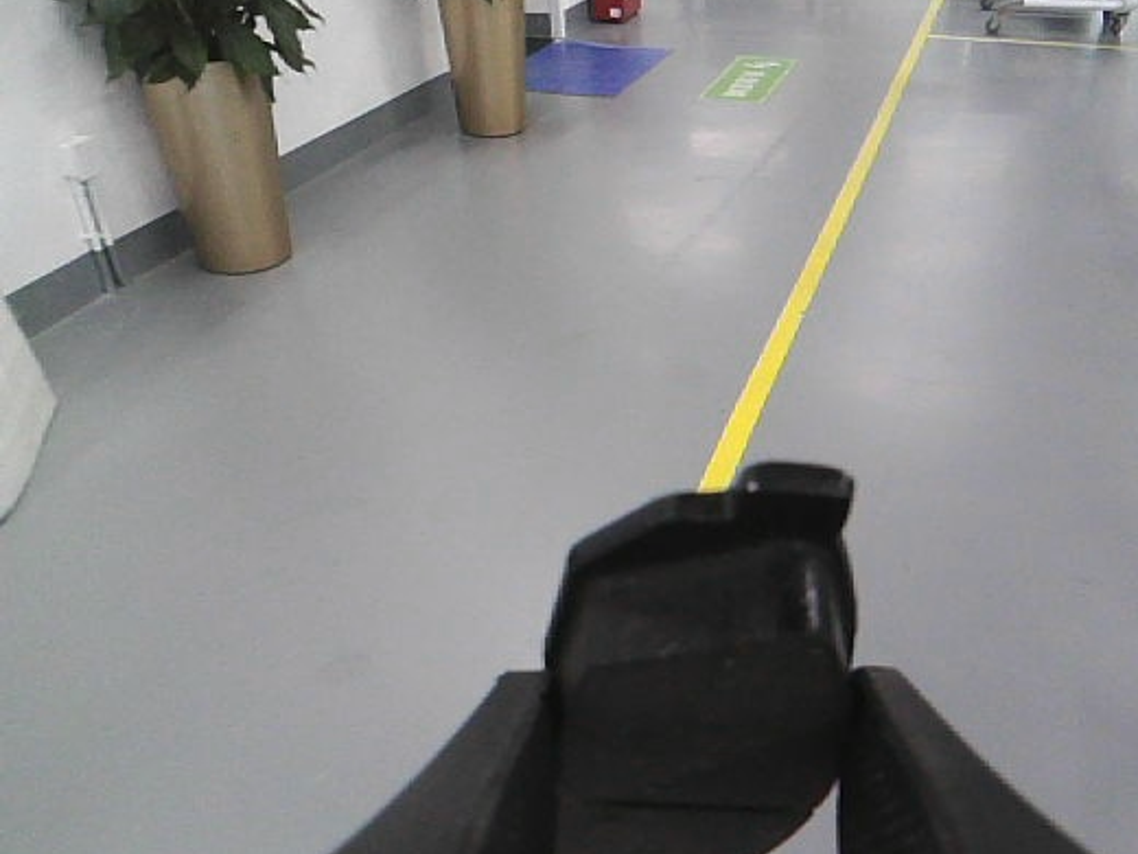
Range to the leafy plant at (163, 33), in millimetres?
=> 2459 millimetres
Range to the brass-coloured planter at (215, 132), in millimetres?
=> 2660 millimetres
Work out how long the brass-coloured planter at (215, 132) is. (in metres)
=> 0.481 metres
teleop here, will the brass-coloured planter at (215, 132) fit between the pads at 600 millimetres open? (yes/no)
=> yes
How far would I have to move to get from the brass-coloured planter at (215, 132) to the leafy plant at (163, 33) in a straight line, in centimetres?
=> 25.8 centimetres
